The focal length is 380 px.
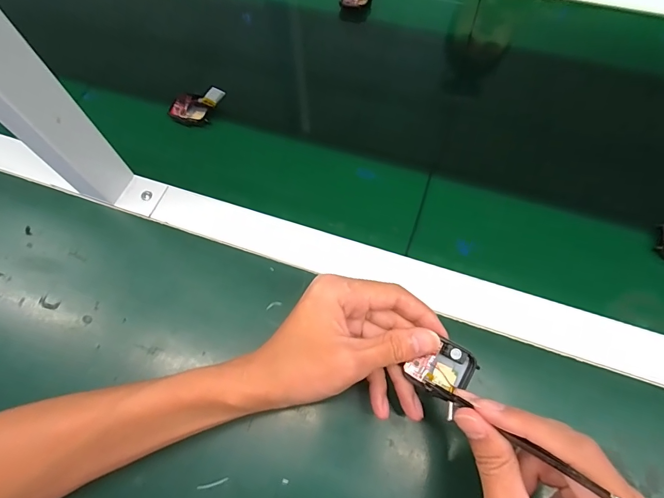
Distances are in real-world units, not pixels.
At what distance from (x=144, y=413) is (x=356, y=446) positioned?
15.3 cm

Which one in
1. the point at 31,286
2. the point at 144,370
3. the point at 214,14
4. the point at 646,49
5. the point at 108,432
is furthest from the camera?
the point at 646,49

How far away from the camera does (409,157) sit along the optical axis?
1.20m

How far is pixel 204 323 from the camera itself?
0.32m

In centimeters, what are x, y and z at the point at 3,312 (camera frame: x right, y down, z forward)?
(-29.0, 5.6, 32.2)

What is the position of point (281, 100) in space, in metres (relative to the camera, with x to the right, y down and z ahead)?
(-0.108, -0.317, 0.811)

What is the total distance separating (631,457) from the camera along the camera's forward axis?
0.917 ft

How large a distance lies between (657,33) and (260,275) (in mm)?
1087

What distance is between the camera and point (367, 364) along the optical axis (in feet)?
0.79

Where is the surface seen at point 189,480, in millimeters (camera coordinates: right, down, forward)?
(-103, 168, 270)

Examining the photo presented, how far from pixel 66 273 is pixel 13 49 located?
18.6 cm

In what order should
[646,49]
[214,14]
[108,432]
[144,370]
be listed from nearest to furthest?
[108,432] → [144,370] → [214,14] → [646,49]

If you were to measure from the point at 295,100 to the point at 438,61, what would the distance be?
47.2 centimetres

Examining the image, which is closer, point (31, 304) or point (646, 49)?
point (31, 304)

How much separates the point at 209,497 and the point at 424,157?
3.657 ft

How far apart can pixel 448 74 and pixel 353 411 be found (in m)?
1.03

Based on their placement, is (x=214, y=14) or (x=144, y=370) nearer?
(x=144, y=370)

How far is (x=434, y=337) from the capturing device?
24.7 centimetres

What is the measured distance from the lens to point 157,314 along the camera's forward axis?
0.32 meters

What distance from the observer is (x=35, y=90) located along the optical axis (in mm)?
259

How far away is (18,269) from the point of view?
0.34 m

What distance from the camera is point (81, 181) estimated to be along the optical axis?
0.34m

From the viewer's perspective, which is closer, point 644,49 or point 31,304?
point 31,304
